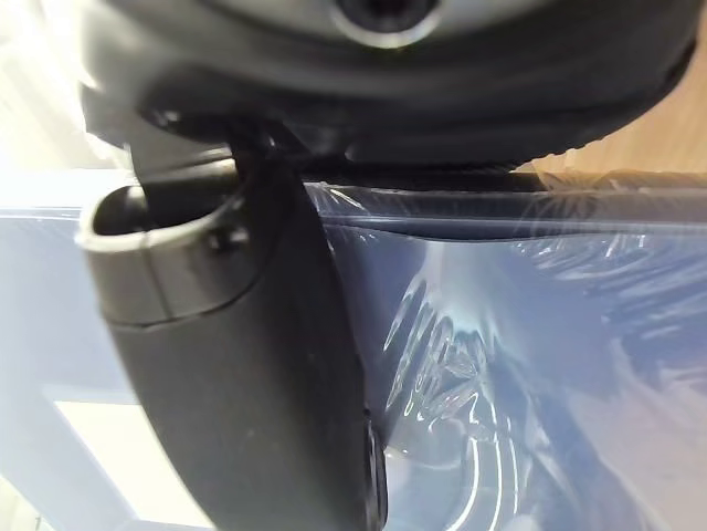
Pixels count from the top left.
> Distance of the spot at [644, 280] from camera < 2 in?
no
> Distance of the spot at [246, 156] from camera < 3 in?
yes
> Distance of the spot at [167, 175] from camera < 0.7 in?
no
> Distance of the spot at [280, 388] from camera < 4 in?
yes
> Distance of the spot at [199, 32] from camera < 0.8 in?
no
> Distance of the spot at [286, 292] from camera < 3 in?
yes
